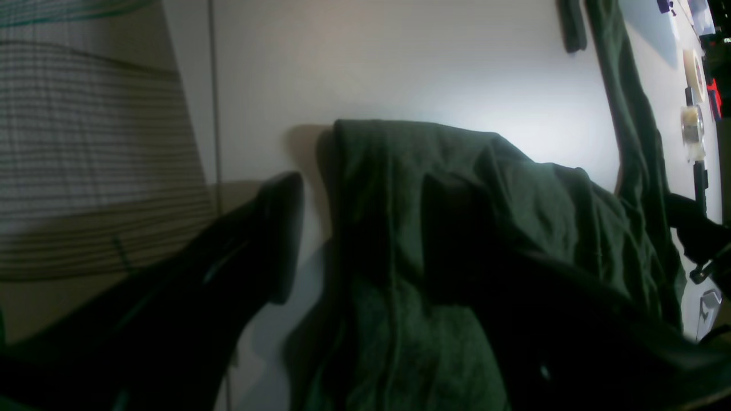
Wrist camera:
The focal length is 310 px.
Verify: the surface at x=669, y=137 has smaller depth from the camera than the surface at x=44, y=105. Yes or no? No.
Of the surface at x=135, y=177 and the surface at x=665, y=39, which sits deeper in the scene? The surface at x=665, y=39.
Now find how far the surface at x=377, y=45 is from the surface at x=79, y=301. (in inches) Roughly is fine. 6 inches.
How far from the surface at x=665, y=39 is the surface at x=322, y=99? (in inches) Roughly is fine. 26 inches.
